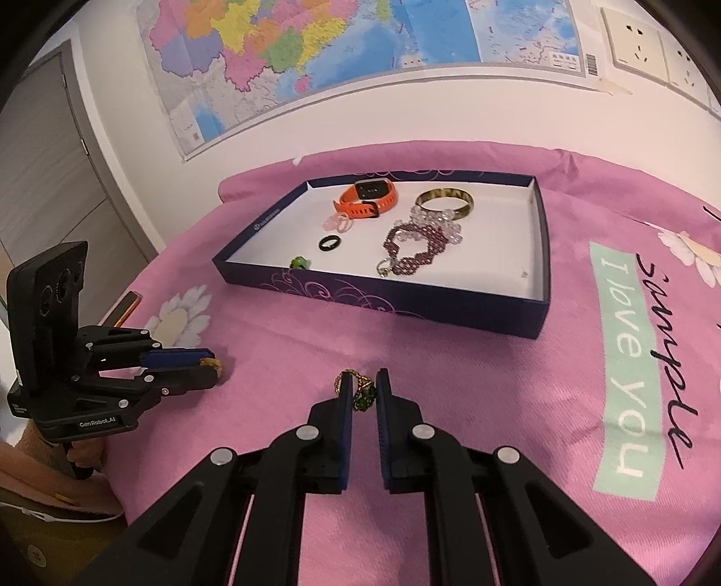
In this image, which is closer: the green stone at (362, 393) or pixel (499, 143)? Reply in plain English.
Comparing the green stone at (362, 393) and pixel (499, 143), the smaller distance from the camera belongs to the green stone at (362, 393).
is pixel (254, 297) behind the dark blue tray at (387, 299) depth-wise
Yes or no?
yes
Tell me the distance between the camera and pixel (499, 463). Answer in inches. Reply in plain English.
Pixel (499, 463) sits 2.4 inches from the camera.
Checking: how far is the green stone at (362, 393) from pixel (499, 143)? Answer in inches. Reply in plain English.
The distance from the green stone at (362, 393) to pixel (499, 143) is 13.9 inches.
Please tell me the depth of pixel (283, 445) as seen from the camera. Answer in inches. Reply in plain English.
Relative to the camera, pixel (283, 445) sits at a depth of 2.8 inches.
Please identify which of pixel (467, 213) and pixel (518, 271) is nearest the camera. Reply in plain English.
Of pixel (467, 213) and pixel (518, 271), the lower depth value goes to pixel (518, 271).
What's the camera's distance to pixel (529, 149)? Answer in inches. Reply in plain English.
The distance from the camera to pixel (529, 149) is 10.1 inches.
